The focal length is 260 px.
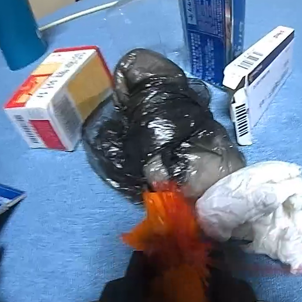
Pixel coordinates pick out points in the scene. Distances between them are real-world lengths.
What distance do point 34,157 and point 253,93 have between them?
17.0cm

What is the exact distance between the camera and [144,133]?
0.139 metres

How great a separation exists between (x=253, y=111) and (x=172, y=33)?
185 millimetres

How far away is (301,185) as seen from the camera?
9.4cm

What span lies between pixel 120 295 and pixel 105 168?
0.082 m

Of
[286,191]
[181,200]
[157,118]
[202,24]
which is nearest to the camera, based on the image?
[286,191]

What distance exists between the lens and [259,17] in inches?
12.71

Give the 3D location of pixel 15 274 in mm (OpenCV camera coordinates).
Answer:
(-86, 72, 134)

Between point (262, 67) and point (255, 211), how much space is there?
10.8 cm

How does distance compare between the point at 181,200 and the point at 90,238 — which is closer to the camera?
the point at 181,200

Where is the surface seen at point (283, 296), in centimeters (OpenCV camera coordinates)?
(6.4, 6.9, 10.2)

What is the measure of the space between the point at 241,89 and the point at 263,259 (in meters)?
0.095

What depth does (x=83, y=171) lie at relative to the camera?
0.177m

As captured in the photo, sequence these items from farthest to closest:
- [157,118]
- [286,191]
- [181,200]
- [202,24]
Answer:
[202,24]
[157,118]
[181,200]
[286,191]

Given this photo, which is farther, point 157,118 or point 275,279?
point 157,118

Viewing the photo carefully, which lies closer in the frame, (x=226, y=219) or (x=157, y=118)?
(x=226, y=219)

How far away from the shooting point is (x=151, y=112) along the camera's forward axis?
14.3 centimetres

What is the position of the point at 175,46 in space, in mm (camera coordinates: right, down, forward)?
(25, -117, 277)

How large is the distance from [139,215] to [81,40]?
0.293 metres

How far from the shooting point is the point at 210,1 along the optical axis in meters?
0.166

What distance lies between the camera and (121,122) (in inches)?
6.19

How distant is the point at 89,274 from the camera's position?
128 mm

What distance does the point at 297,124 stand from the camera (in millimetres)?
173
